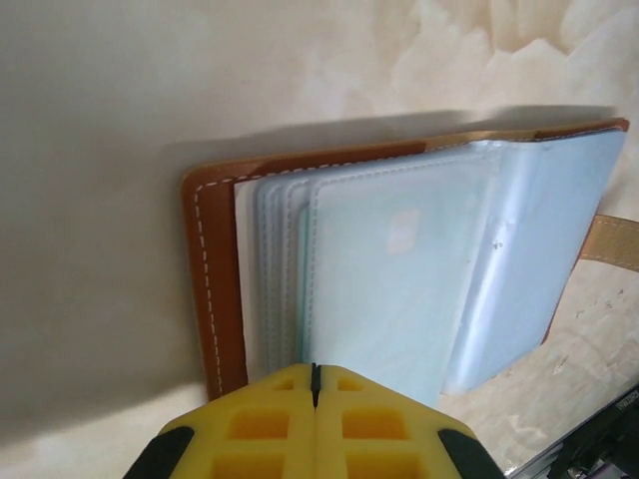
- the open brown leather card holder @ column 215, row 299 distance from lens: 8.2 cm
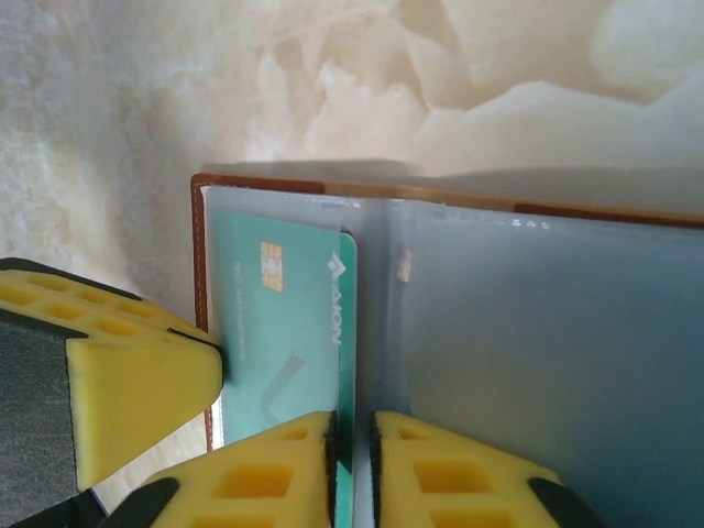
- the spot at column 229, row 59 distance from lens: 11.5 cm
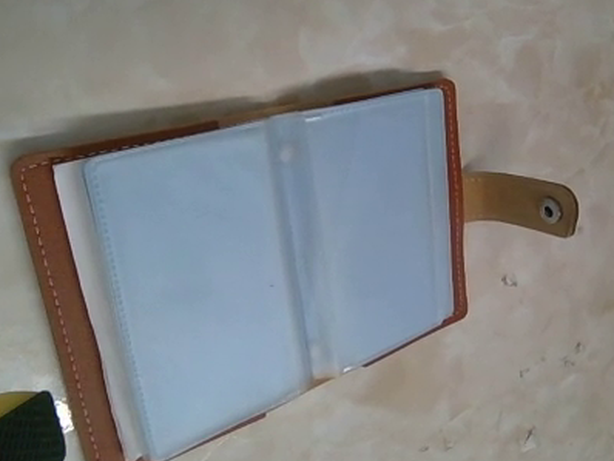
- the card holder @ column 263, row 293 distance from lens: 19.9 cm
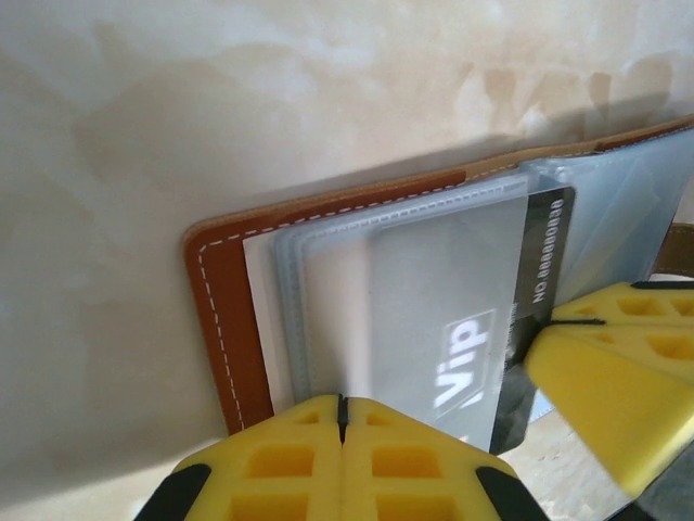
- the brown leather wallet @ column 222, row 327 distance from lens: 7.7 cm
